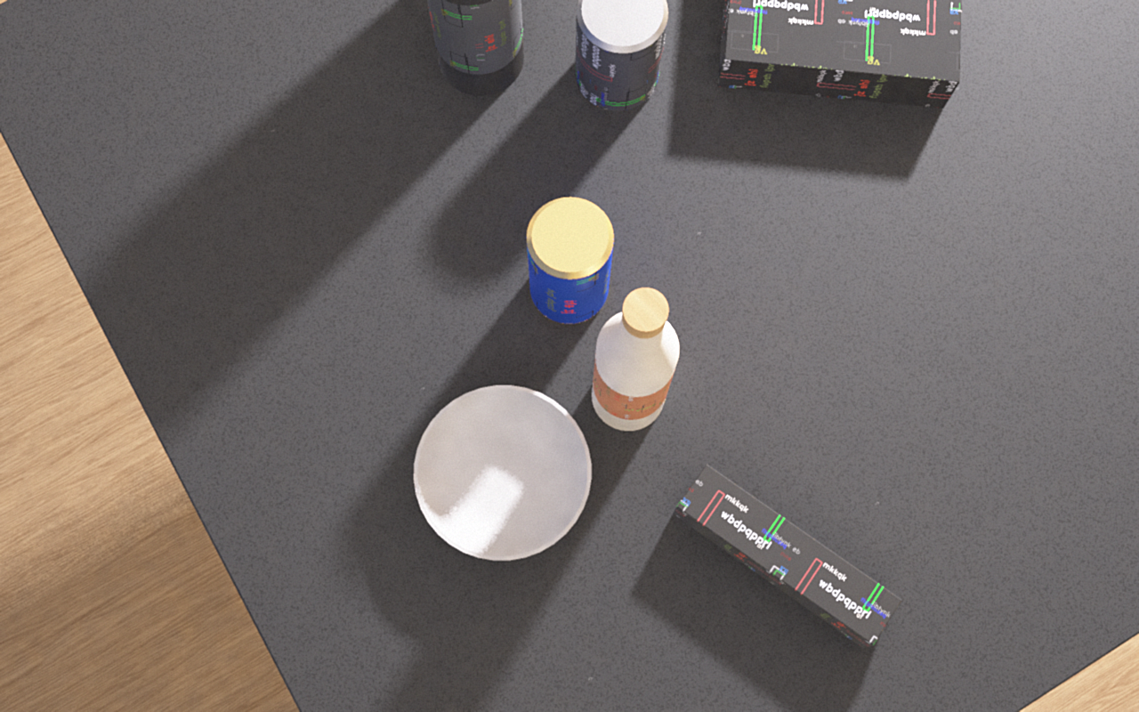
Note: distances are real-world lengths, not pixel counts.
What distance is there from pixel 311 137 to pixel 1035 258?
0.632 meters

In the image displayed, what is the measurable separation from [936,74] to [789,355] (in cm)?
27.0

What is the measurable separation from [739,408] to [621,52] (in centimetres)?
30.4

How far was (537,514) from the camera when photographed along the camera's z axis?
1038mm

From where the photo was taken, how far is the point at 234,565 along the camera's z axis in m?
1.031

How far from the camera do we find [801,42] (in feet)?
3.628

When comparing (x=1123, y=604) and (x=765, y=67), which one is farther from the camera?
(x=765, y=67)

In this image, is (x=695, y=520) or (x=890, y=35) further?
(x=890, y=35)

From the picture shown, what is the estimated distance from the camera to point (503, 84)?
3.730ft

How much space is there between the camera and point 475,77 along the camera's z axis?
1112 mm

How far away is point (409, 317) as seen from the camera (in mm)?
1088

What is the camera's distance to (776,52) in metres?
1.103

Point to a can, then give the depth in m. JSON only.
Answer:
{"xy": [569, 259], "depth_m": 0.974}

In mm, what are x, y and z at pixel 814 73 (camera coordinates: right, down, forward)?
(209, -241, 1107)

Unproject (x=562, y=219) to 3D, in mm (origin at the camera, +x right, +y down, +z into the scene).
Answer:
(-5, -103, 983)

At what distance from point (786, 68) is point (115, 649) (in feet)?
4.439

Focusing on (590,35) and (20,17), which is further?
(20,17)

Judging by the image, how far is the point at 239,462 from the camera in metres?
1.054
